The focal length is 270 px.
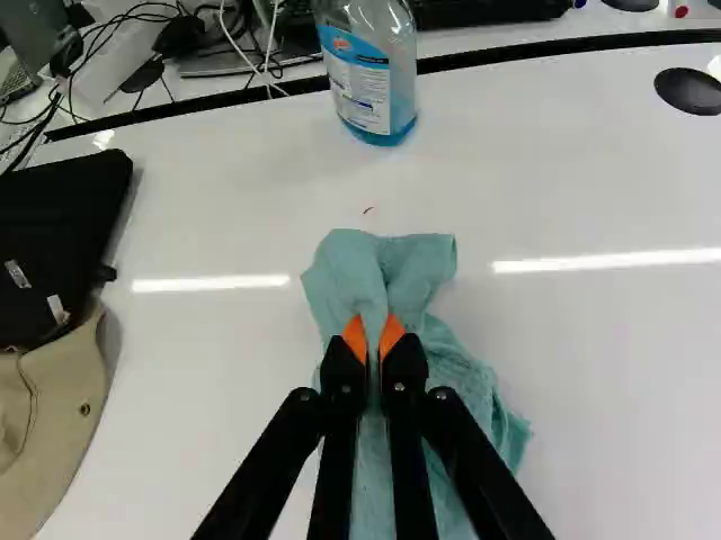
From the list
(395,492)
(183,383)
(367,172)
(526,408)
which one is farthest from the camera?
(367,172)

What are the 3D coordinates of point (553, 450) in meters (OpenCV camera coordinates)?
(0.144, 0.134, 0.208)

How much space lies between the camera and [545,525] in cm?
7.6

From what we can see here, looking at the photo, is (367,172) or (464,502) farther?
(367,172)

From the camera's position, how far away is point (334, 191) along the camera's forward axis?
0.332 metres

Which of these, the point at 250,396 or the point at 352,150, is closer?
the point at 250,396

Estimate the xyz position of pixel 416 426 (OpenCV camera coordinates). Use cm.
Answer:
(1.9, 5.9, 10.8)

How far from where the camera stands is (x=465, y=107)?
35.4cm

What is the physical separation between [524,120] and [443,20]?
0.226 meters

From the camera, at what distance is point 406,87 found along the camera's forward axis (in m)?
0.284

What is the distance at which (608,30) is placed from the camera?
14.48 inches

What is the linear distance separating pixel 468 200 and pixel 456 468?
10.58 inches

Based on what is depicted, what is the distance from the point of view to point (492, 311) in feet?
0.834

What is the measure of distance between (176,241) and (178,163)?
0.136 m

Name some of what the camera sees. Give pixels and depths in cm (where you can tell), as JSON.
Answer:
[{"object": "towel", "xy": [390, 264]}, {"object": "white table", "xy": [224, 394], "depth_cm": 25.9}]

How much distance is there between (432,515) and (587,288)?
0.260 metres

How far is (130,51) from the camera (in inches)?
18.15

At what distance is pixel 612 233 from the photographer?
26.6 cm
